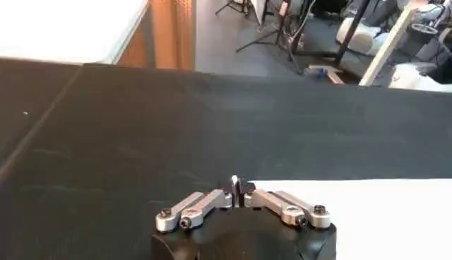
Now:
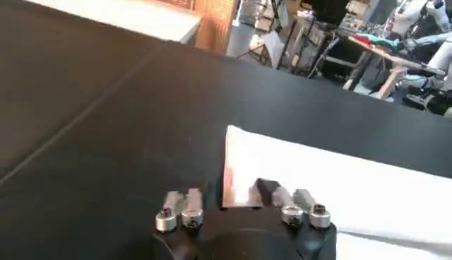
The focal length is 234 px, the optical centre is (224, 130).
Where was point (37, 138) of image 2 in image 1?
out of view
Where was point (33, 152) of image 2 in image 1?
out of view
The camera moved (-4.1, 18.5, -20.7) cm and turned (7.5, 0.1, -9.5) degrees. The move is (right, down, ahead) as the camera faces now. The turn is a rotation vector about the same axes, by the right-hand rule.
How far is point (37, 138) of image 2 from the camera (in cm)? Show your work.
In image 1: out of view, so can't triangulate
Estimated depth ~ 23.7 cm
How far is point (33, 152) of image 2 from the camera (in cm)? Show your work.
In image 1: out of view, so can't triangulate
Estimated depth ~ 22.3 cm
